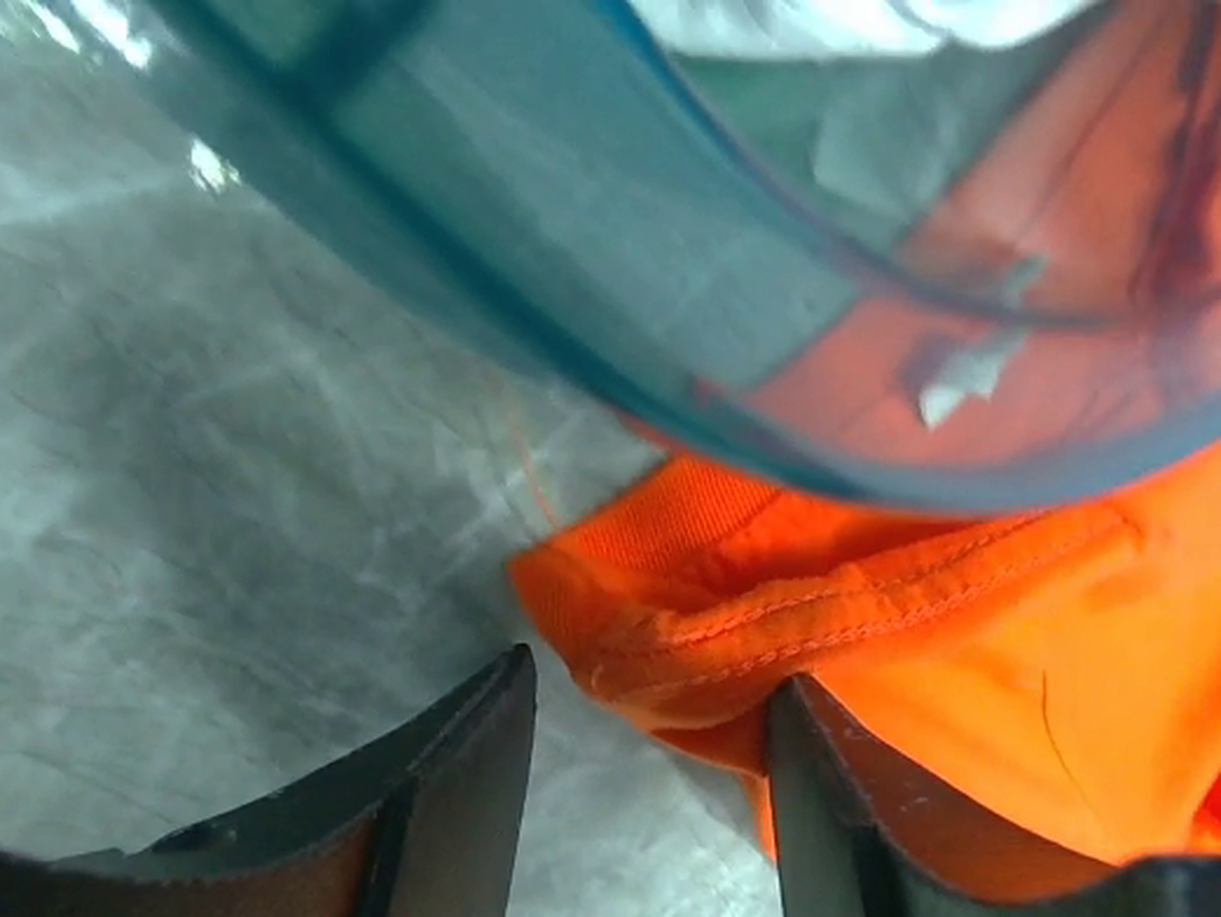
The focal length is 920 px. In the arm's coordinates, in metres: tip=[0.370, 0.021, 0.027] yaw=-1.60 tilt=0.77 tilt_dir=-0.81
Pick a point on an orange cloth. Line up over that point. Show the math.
Orange cloth: at (1142, 667)
Going straight down, the gripper lands at: (648, 676)
Offset right in the picture ≈ 0.155 m
Offset up in the picture ≈ -0.041 m
Picture right, in the arm's axes = (cos(yaw), sin(yaw)) = (cos(-1.60), sin(-1.60)) = (-0.029, -1.000)
Picture up, in the arm's axes = (-sin(yaw), cos(yaw)) = (1.000, -0.029)
Move = offset right × picture right + offset up × picture up = 0.155 × (-0.029, -1.000) + (-0.041) × (1.000, -0.029) = (-0.045, -0.154) m
New position = tip + move = (0.370, 0.021) + (-0.045, -0.154) = (0.325, -0.133) m
Length of the move = √((-0.045)² + (-0.154)²) = 0.160 m
Lined up to begin with (within 0.02 m)? 0.160 ≥ 0.02, so no
